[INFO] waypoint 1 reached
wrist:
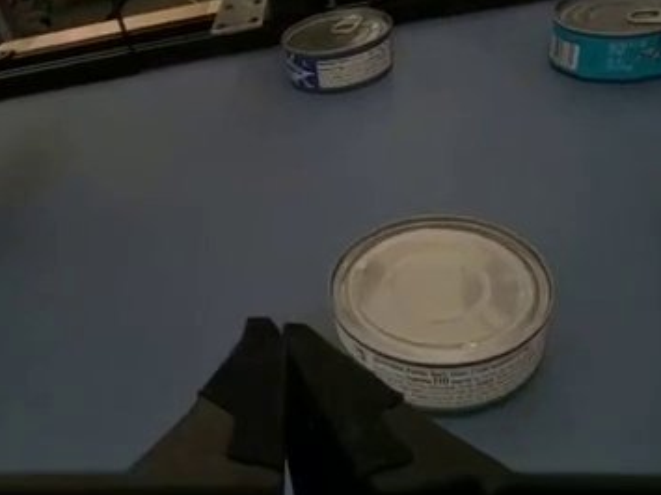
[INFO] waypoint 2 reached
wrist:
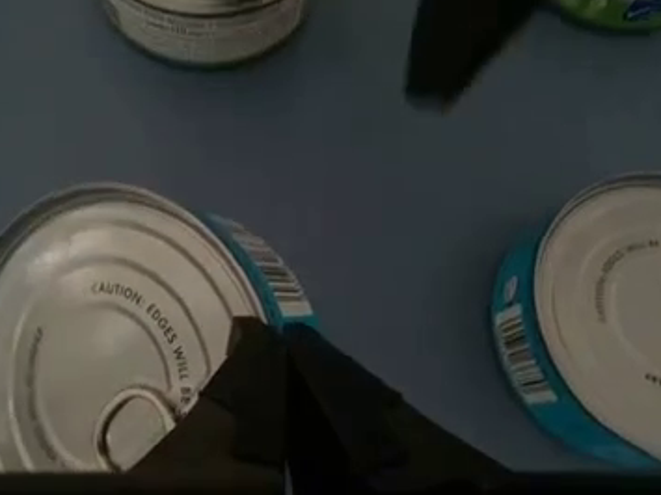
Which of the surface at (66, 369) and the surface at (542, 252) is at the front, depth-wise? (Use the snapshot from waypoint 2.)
The surface at (66, 369).
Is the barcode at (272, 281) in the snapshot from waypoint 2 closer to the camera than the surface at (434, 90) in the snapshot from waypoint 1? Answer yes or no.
Yes.
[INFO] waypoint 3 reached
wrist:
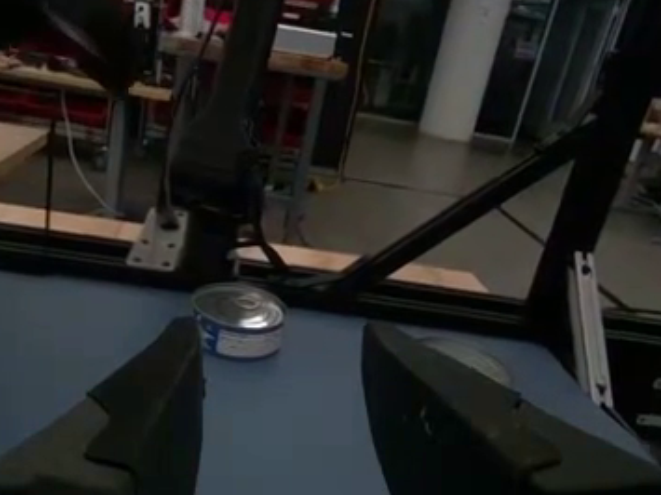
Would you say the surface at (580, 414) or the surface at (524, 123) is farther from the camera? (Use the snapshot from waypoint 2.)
The surface at (524, 123).
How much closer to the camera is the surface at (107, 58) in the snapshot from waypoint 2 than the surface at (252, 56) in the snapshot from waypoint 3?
13.5 inches.
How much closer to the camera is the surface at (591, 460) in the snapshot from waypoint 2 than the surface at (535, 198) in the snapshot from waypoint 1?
5.4 inches.
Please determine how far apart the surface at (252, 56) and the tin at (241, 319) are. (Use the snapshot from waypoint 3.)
About 9.6 inches.
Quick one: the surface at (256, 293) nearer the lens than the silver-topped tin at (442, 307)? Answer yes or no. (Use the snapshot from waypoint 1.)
No.
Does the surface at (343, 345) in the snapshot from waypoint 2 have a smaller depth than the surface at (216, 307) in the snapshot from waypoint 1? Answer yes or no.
Yes.
